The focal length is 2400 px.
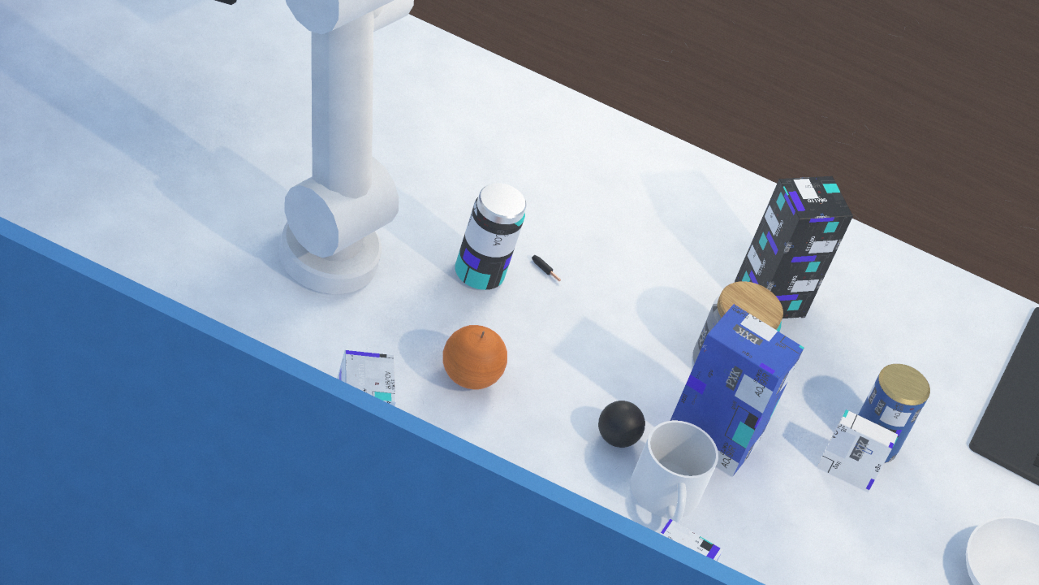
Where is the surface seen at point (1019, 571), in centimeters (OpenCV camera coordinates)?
(60.8, 33.9, 292.2)

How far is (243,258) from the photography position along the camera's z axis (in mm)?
2979

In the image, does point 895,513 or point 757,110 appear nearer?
point 895,513

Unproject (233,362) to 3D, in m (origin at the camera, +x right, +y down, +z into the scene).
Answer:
(-0.268, 0.066, 2.254)

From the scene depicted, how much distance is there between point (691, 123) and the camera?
4406 mm

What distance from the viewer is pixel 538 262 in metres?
3.084

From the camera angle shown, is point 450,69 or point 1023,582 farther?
point 450,69

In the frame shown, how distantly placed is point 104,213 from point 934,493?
1.086 m

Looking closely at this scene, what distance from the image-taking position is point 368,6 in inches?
108.01

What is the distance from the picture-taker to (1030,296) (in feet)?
14.110

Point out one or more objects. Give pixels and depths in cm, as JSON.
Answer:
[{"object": "plug", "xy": [545, 266], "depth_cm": 308.0}]

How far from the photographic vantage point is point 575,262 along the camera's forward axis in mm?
3112

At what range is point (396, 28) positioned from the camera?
334.5 centimetres

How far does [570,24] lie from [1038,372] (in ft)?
5.252

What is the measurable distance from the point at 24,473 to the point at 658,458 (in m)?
0.796

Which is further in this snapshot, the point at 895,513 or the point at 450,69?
the point at 450,69

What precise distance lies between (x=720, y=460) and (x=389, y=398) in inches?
16.94

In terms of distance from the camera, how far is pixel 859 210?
171.24 inches
